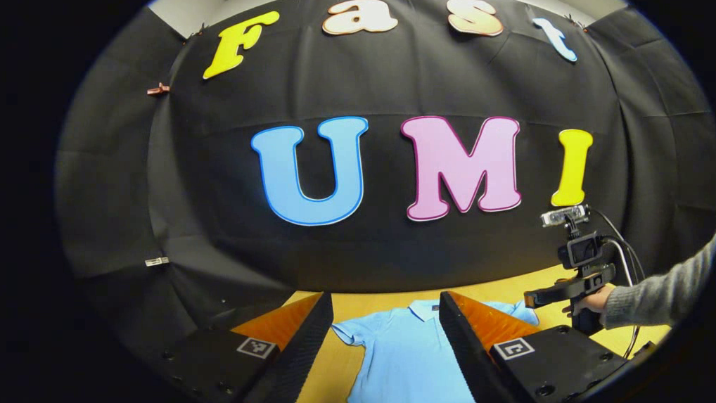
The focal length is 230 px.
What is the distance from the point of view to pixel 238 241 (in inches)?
26.34

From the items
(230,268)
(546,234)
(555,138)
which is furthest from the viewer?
(230,268)

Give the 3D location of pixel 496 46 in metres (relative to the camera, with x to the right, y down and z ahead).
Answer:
(0.427, -0.577, 0.454)

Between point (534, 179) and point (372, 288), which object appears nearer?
point (534, 179)

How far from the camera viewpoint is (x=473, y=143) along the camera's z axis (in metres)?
0.54

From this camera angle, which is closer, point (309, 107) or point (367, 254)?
point (309, 107)

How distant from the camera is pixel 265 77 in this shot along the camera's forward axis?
56.6 cm

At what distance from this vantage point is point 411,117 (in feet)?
1.81

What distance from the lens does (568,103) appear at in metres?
0.43

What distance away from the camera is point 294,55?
0.55m

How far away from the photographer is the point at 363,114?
1.843 feet

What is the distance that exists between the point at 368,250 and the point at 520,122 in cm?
63.7

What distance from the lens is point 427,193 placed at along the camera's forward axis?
58.0 centimetres

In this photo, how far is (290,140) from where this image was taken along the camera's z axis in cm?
58.5

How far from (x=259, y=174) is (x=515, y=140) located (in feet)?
2.48

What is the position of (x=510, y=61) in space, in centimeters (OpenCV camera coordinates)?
(46.3, -50.8, 45.6)

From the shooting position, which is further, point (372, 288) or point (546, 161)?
point (372, 288)

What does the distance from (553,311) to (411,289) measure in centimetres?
48.4

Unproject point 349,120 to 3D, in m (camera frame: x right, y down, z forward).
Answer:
(-0.028, -0.243, 0.566)

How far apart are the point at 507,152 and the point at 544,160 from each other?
0.15 meters

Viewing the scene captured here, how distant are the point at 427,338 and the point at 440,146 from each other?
0.57 meters

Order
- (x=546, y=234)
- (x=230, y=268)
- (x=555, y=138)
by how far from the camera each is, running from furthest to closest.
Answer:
(x=230, y=268) → (x=546, y=234) → (x=555, y=138)

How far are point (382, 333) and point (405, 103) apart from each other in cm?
70.6
